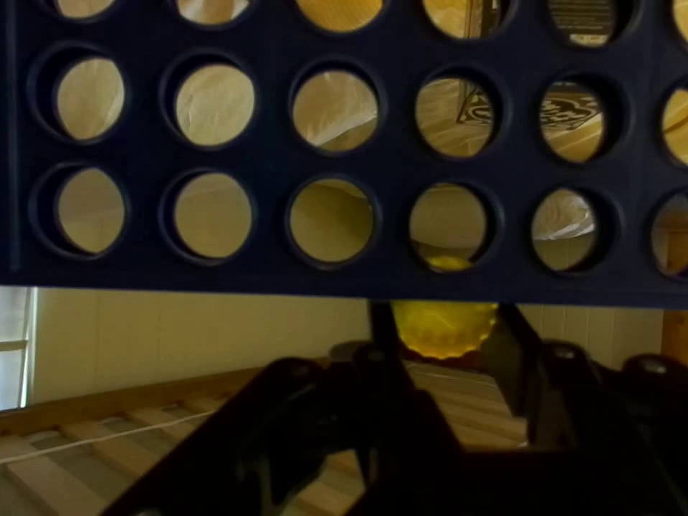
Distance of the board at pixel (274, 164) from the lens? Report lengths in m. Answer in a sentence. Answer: The depth of the board at pixel (274, 164) is 0.143 metres.
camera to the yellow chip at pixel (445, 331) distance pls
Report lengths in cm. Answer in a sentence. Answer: From the lens, the yellow chip at pixel (445, 331) is about 15.8 centimetres away.
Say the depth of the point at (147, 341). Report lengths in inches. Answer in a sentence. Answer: The point at (147, 341) is at a depth of 53.4 inches.
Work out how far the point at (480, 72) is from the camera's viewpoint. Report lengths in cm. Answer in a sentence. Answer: The depth of the point at (480, 72) is 14.3 centimetres.
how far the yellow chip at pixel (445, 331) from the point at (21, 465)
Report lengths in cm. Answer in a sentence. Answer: The Euclidean distance from the yellow chip at pixel (445, 331) to the point at (21, 465) measures 103.8 centimetres.
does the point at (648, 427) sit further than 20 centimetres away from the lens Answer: No.
